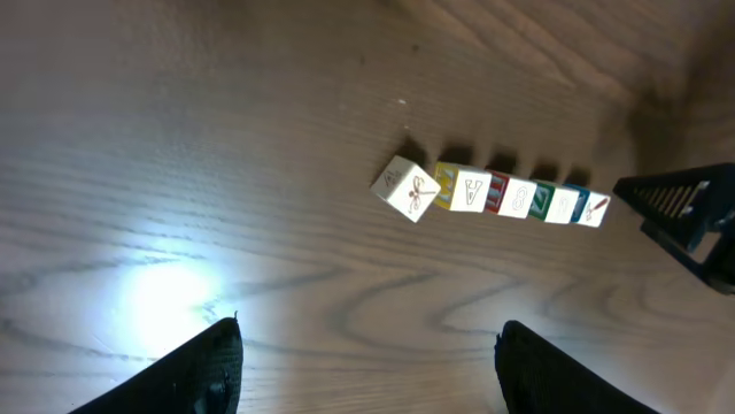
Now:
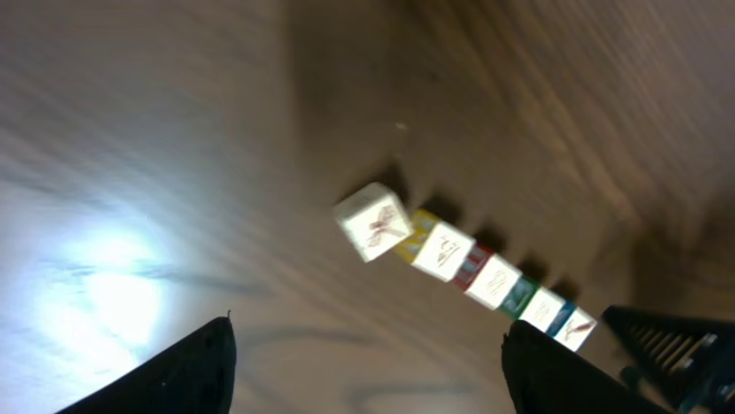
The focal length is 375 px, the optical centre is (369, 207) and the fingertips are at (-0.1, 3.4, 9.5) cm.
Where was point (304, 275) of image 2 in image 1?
[367, 246]
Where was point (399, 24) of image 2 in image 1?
[373, 16]
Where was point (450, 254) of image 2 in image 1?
[477, 191]
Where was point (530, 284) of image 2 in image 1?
[547, 188]
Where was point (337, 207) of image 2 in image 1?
[374, 187]
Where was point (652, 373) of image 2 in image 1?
[664, 225]
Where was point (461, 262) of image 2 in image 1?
[487, 194]
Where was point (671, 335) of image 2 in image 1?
[673, 189]
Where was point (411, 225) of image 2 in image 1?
[438, 179]
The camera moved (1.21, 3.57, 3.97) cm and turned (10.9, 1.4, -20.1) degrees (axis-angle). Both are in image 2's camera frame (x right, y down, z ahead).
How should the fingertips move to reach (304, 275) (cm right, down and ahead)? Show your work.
Same point in image 1: (367, 246)
Lens distortion: small
Without the rotation = (367, 246) rotated by (-10.9, -1.4, 20.1) degrees = (331, 314)
Parallax in y = 314 - 275 = 39 px
Pixels from centre = 314 - 207 = 107 px
Depth = (focal length * move down - pixels from centre * move ahead) / parallax = (375 * 3.57 - 107 * 3.97) / 39 = (1338.75 - 424.79) / 39 = 913.96 / 39 = 23.4 cm
Right of the camera = (x - centre x) * depth / focal length = (304 - 369) * 23.4 / 375 = -4.1 cm
Down from the camera = (y - centre y) * depth / focal length = (275 - 207) * 23.4 / 375 = 4.2 cm
Offset = (right, down, depth) - fingertips = (-4.1, 4.2, 23.4) - (-0.1, 3.4, 9.5) = (-4.0, 0.8, 13.9) cm
Would closing now pinch that exact spot? no
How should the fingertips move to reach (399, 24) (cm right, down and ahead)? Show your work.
Same point in image 1: (373, 16)
Lens distortion: small
Without the rotation = (373, 16) rotated by (-10.9, -1.4, 20.1) degrees = (413, 108)
Parallax in y = 108 - 24 = 84 px
Pixels from centre = 108 - 207 = -99 px
Depth = (focal length * move down - pixels from centre * move ahead) / parallax = (375 * 3.57 - (-99) * 3.97) / 84 = (1338.75 - (-393.03)) / 84 = 1731.78 / 84 = 20.6 cm
Right of the camera = (x - centre x) * depth / focal length = (399 - 369) * 20.6 / 375 = 1.6 cm
Down from the camera = (y - centre y) * depth / focal length = (24 - 207) * 20.6 / 375 = -10.1 cm
Offset = (right, down, depth) - fingertips = (1.6, -10.1, 20.6) - (-0.1, 3.4, 9.5) = (1.7, -13.5, 11.1) cm
Would closing now pinch that exact spot? no
